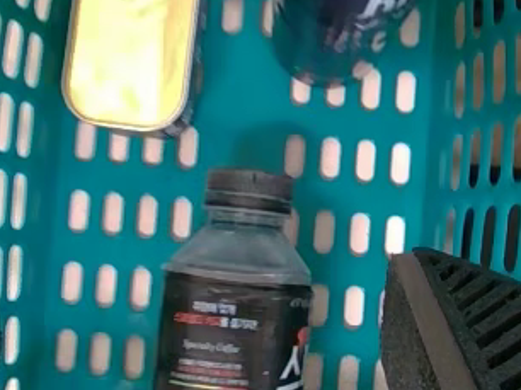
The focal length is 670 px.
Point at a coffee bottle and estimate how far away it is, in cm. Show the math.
Location: (230, 389)
Edge pixels: (157, 358), (301, 370)
Span in the image = √((301 - 157)² + (370 - 358)²) = 144 px
Actual span ≈ 6.0 cm
Depth = focal length × actual span / span in the image = 670 × 6.0 / 144 = 27.9 cm
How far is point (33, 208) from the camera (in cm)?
32.9
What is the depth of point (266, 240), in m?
0.284
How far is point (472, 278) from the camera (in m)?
0.110
